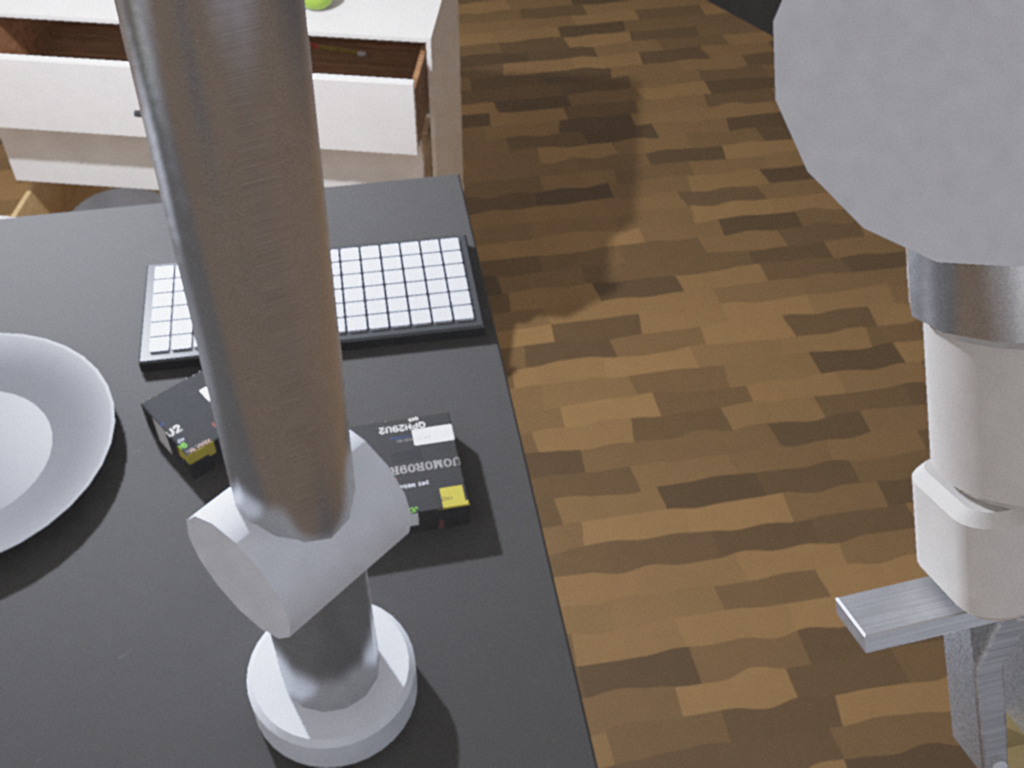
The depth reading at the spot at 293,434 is 538 mm.
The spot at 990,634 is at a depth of 311 mm.
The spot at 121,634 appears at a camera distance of 817 mm.
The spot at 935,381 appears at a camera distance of 293 mm.
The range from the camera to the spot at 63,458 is 916 mm.
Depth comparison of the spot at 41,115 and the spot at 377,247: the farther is the spot at 41,115.
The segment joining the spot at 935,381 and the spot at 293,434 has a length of 324 mm.
